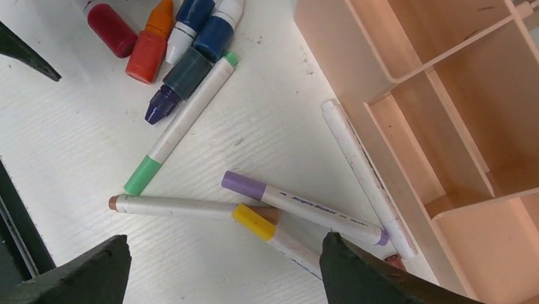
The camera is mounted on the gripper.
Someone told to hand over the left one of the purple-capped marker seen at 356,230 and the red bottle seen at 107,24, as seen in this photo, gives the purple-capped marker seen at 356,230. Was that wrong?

yes

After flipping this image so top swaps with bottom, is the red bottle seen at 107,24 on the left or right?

left

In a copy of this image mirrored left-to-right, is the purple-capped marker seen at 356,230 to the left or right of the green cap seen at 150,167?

left

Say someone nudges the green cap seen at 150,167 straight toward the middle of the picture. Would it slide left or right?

right

